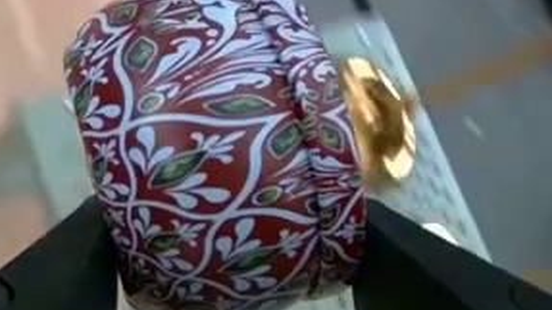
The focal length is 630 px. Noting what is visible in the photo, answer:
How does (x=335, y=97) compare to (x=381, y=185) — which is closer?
(x=335, y=97)

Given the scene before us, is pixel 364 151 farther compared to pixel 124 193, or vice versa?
pixel 364 151

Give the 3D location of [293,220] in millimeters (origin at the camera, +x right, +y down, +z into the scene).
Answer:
(2, 9, 89)

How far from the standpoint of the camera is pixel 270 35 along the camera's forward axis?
9.1 cm

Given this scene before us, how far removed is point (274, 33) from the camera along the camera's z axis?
0.296 ft

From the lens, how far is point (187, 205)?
0.085 meters

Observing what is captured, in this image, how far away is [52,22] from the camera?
37.8cm

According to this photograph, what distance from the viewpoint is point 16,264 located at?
0.244ft

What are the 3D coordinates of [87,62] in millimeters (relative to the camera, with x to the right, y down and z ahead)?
(-29, -14, 91)

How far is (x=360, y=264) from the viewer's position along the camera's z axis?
100mm

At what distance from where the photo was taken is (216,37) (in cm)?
8.9

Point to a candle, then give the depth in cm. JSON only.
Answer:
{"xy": [218, 149], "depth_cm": 8.5}

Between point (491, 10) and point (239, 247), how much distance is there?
2503 millimetres

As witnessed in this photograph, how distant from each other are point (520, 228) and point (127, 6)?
7.225 feet

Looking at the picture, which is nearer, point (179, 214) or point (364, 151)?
point (179, 214)

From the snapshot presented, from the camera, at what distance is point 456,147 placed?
80.85 inches

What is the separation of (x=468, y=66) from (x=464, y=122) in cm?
22.3
